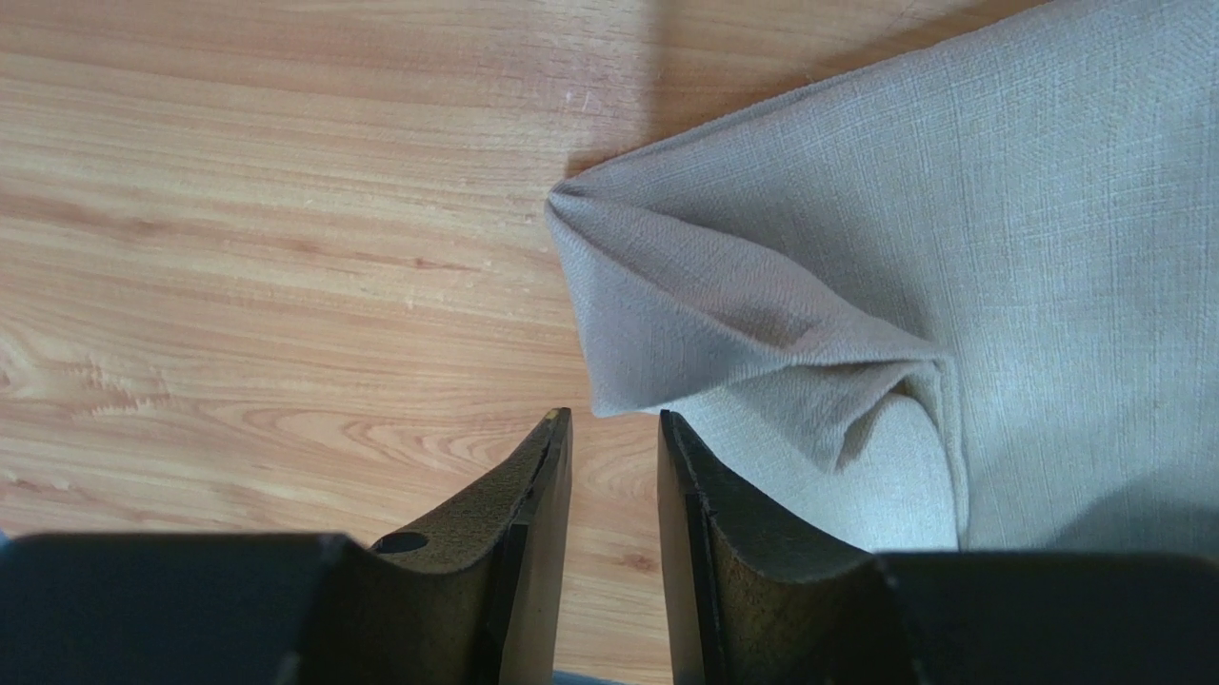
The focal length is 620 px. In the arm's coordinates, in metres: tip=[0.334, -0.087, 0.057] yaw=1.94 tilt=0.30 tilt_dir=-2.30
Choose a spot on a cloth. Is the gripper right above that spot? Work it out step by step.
Cloth: pixel (890, 269)
Spot straight below the gripper: (631, 354)
Offset right in the picture ≈ 0.067 m
Offset up in the picture ≈ 0.024 m
Picture right, in the arm's axes = (cos(yaw), sin(yaw)) = (cos(1.94), sin(1.94)) = (-0.361, 0.933)
Picture up, in the arm's axes = (-sin(yaw), cos(yaw)) = (-0.933, -0.361)
Move = offset right · picture right + offset up · picture up = 0.067 · (-0.361, 0.933) + 0.024 · (-0.933, -0.361) = (-0.047, 0.054) m
Target = tip + move = (0.334, -0.087) + (-0.047, 0.054) = (0.287, -0.033) m
Distance to move = √((-0.047)² + 0.054²) = 0.072 m
Lined up (within 0.02 m)? 0.072 ≥ 0.02, so no
